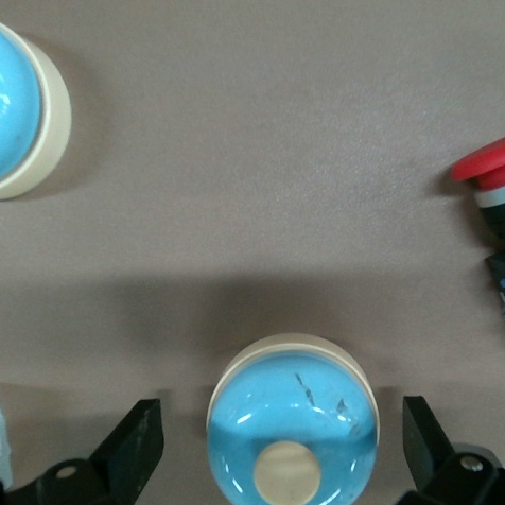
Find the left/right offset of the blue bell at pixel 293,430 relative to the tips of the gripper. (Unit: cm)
0.6 cm to the right
